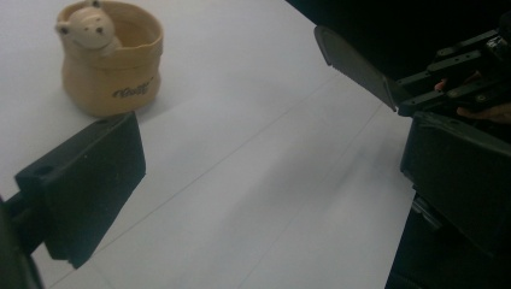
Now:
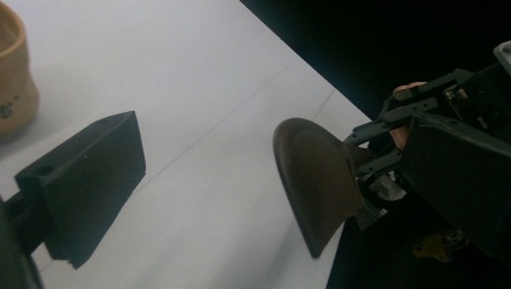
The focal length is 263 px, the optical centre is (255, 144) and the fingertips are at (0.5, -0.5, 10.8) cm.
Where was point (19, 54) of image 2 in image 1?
[158, 47]
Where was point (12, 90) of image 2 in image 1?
[150, 73]
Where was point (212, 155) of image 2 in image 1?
[284, 136]
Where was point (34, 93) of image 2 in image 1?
[158, 77]
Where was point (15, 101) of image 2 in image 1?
[150, 81]
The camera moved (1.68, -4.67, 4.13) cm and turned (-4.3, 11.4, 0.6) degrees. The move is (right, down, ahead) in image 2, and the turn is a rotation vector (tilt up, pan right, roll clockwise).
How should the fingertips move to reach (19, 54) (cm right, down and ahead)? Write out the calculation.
Same point in image 1: (158, 47)
Lens distortion: small
Without the rotation = (158, 47) rotated by (4.3, -11.4, -0.6) degrees = (87, 14)
Parallax in x = 87 − 19 = 68 px
Pixels from centre = 87 − 255 = -168 px
Depth = (focal length × move right − pixels from centre × move ahead) ÷ parallax = (263 × 1.68 − (-168) × 4.13) ÷ 68 = (441.84 − (-693.84)) ÷ 68 = 1135.68 ÷ 68 = 16.7 cm
Right of the camera = (x − centre x) × depth ÷ focal length = (19 − 255) × 16.7 ÷ 263 = -15.0 cm
Down from the camera = (y − centre y) × depth ÷ focal length = (54 − 144) × 16.7 ÷ 263 = -5.7 cm
From the fingertips = (right, down, depth) − fingertips = (-15.0, -5.7, 16.7) − (0.5, -0.5, 10.8) = (-15.5, -5.2, 5.9) cm
Between the fingers? no
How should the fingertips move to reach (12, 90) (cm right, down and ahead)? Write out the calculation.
Same point in image 1: (150, 73)
Lens distortion: small
Without the rotation = (150, 73) rotated by (4.3, -11.4, -0.6) degrees = (78, 44)
Parallax in x = 78 − 12 = 66 px
Pixels from centre = 78 − 255 = -177 px
Depth = (focal length × move right − pixels from centre × move ahead) ÷ parallax = (263 × 1.68 − (-177) × 4.13) ÷ 66 = (441.84 − (-731.01)) ÷ 66 = 1172.85 ÷ 66 = 17.8 cm
Right of the camera ≈ -16.7 cm
Down from the camera ≈ -3.7 cm
From the fingertips = (right, down, depth) − fingertips = (-16.7, -3.7, 17.8) − (0.5, -0.5, 10.8) = (-17.2, -3.2, 7.0) cm
Between the fingers? no
